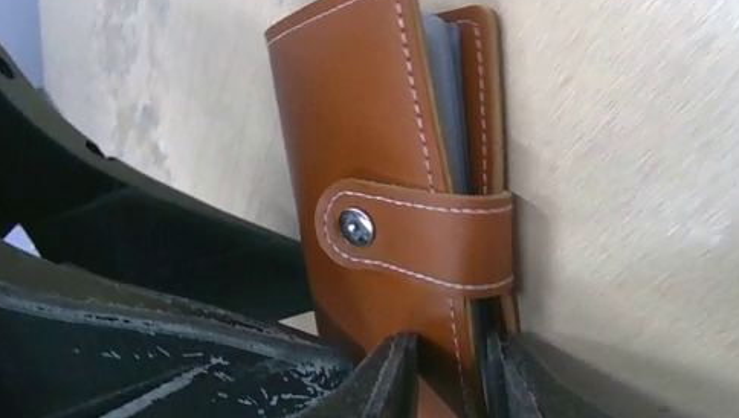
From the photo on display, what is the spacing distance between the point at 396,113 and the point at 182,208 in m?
0.082

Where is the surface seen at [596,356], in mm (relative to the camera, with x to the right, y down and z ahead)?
(48, 31, 135)

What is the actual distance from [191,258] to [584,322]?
116 millimetres

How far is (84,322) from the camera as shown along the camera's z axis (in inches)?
5.58

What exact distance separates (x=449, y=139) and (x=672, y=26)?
5.1 centimetres

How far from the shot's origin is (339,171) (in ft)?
0.524

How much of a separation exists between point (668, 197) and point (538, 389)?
4.4 cm

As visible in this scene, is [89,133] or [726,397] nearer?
[726,397]

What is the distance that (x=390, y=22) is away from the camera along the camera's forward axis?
13.7cm

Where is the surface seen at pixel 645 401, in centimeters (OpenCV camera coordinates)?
(5.5, 3.9, 12.6)

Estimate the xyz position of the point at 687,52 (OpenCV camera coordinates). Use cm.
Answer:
(5.5, -2.7, 10.8)

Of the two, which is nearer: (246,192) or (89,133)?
(246,192)

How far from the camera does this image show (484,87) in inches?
5.52

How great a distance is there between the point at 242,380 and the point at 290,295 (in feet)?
0.178

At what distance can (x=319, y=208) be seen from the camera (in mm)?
159

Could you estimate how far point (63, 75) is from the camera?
48.4 centimetres

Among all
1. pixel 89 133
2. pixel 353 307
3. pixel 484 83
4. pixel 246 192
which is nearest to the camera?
pixel 484 83

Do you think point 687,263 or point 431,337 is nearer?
point 687,263

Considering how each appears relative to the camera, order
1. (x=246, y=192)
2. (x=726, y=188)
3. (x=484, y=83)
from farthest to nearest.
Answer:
(x=246, y=192)
(x=484, y=83)
(x=726, y=188)

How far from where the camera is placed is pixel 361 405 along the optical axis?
0.099 metres

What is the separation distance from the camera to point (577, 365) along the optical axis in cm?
14.0

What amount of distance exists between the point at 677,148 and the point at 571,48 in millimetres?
30

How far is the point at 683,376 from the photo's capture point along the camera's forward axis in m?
0.118
